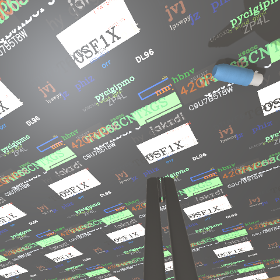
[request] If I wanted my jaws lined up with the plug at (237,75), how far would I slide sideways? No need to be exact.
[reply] right by 9 cm
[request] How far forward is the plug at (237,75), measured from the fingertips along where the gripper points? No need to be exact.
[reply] about 12 cm
